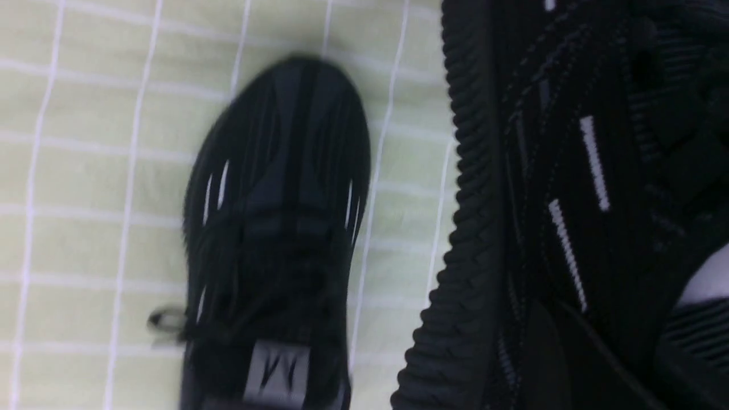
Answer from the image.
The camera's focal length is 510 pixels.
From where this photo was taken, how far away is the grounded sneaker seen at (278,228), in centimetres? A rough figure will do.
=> Around 26 cm
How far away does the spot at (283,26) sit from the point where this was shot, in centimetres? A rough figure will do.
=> Around 32 cm
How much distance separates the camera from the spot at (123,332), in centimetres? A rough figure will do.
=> Around 30 cm
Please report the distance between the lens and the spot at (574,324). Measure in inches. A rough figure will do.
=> Around 4 in
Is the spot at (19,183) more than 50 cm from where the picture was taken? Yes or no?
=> No
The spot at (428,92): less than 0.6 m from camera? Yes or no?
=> Yes
